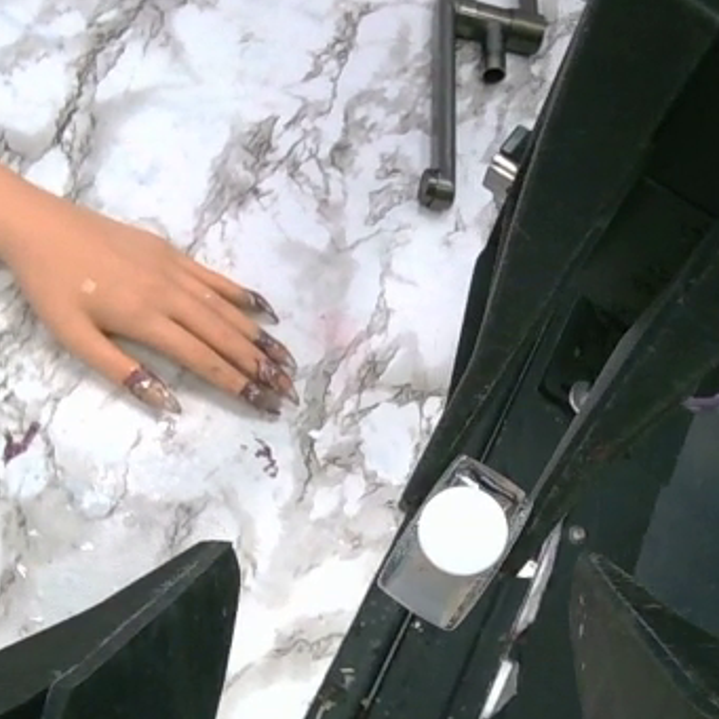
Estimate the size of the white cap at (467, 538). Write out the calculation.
True size ≈ 1.8 cm
Edge pixels: (443, 491), (483, 570)
Apparent size = sqrt((483 - 443)^2 + (570 - 491)^2) = 89 px
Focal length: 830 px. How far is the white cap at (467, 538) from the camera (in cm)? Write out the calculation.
Depth = focal length * true size / apparent size = 830 * 1.8 / 89 = 16.8 cm
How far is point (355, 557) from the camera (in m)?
0.491
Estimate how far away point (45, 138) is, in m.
0.510
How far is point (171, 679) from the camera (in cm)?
11.3
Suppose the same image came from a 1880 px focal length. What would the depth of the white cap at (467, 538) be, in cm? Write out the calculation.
Depth = focal length * true size / apparent size = 1880 * 1.8 / 89 = 38.0 cm
